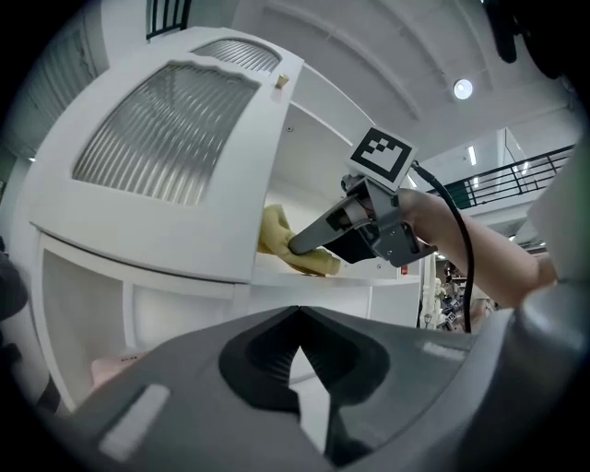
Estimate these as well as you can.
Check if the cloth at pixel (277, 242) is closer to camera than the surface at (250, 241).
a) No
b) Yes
a) No
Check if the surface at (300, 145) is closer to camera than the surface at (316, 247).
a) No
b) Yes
a) No
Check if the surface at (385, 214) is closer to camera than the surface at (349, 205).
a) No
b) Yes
b) Yes
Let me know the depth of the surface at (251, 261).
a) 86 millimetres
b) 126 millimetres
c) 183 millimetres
b) 126 millimetres
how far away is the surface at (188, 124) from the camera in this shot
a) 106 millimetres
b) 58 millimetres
a) 106 millimetres
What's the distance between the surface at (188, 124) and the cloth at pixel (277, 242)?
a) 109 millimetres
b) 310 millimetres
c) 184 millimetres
c) 184 millimetres
